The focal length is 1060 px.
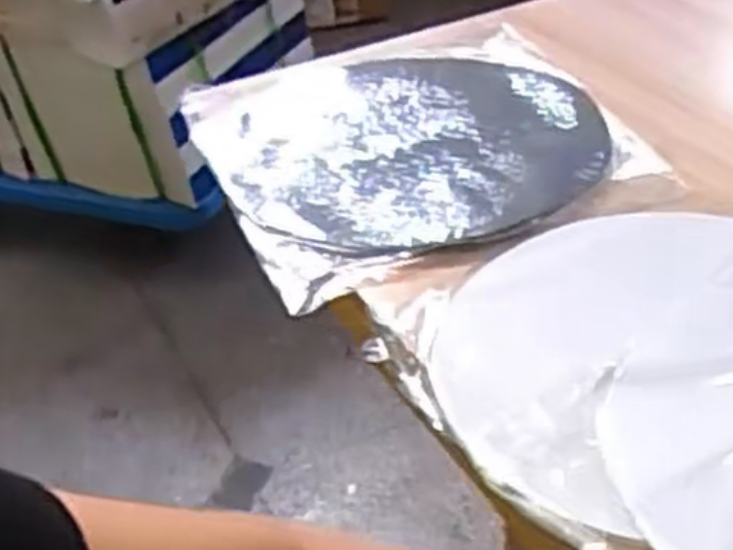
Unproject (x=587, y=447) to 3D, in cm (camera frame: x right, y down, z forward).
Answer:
(11.9, 9.3, 55.4)

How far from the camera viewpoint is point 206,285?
79.38 inches

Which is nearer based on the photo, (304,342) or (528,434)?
(528,434)

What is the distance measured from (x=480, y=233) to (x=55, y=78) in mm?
1415

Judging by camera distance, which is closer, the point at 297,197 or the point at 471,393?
the point at 471,393

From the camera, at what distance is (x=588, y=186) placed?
76.4cm

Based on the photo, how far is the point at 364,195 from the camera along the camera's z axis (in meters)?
0.79

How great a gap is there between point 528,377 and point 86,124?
5.076 ft

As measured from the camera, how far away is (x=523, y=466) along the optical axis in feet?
1.78

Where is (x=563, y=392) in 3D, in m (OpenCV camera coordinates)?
(0.113, 0.067, 0.591)

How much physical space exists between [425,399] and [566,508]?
0.12 meters

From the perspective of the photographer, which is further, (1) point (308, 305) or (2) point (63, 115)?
(2) point (63, 115)

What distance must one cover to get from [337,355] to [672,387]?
1.35 m

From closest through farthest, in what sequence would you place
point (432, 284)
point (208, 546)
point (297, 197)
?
point (208, 546) < point (432, 284) < point (297, 197)

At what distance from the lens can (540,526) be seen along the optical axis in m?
0.52

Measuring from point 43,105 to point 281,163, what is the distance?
4.305 ft

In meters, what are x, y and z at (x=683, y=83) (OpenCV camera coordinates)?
(0.283, -0.169, 0.937)

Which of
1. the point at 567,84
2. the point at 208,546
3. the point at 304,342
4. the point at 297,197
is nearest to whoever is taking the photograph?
the point at 208,546

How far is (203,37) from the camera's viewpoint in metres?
1.88

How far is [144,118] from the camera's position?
6.276 ft

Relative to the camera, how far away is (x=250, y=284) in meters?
1.96

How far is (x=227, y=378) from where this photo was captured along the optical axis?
1.98m

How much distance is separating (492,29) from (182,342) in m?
1.17
